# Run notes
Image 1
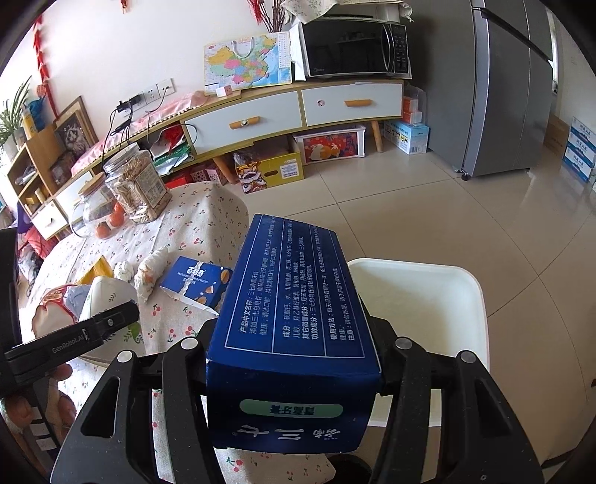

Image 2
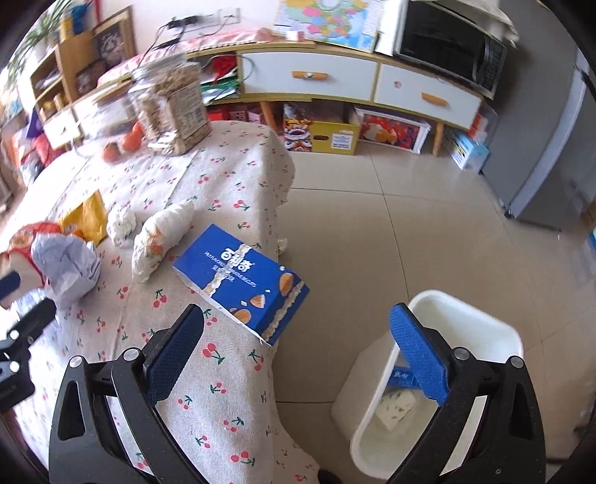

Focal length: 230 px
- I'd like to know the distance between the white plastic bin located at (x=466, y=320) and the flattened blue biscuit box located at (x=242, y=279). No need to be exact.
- approx 28 centimetres
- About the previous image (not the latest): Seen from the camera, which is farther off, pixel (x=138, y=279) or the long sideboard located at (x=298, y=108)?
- The long sideboard located at (x=298, y=108) is deeper.
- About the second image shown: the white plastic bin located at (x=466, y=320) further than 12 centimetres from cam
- yes
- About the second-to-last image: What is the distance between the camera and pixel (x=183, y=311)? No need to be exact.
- About 25 centimetres from the camera.
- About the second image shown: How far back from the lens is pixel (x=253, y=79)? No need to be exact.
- 65 centimetres.
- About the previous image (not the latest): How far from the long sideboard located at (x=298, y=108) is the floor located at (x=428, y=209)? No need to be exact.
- Best guess: 65 centimetres.
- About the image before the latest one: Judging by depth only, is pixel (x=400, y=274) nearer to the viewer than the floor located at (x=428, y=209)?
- yes
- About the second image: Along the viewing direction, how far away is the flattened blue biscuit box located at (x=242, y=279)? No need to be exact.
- 17 centimetres.
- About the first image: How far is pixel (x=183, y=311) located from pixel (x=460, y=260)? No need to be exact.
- My estimate is 72 centimetres.
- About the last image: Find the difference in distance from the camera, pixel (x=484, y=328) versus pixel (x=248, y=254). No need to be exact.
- Something like 3 centimetres.
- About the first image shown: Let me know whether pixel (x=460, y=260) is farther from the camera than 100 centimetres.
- no
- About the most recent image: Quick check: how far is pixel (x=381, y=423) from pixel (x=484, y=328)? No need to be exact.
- approx 26 centimetres
